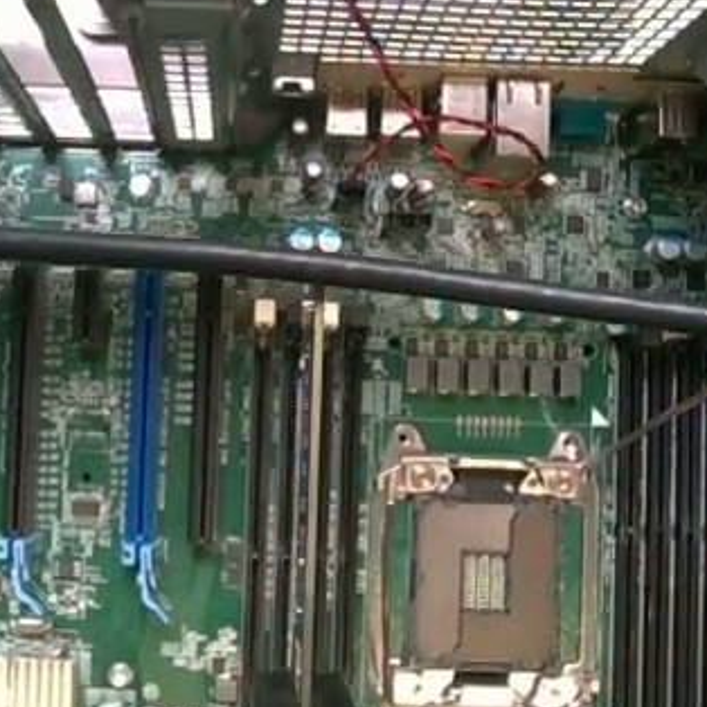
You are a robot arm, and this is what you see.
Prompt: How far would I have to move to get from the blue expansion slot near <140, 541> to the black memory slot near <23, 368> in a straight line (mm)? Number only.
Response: 70

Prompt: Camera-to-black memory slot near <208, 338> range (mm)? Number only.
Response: 298

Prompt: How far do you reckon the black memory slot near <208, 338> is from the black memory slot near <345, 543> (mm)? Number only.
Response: 82

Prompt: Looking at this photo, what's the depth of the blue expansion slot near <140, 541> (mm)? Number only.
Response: 287

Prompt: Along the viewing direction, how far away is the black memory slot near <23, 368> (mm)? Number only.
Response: 297

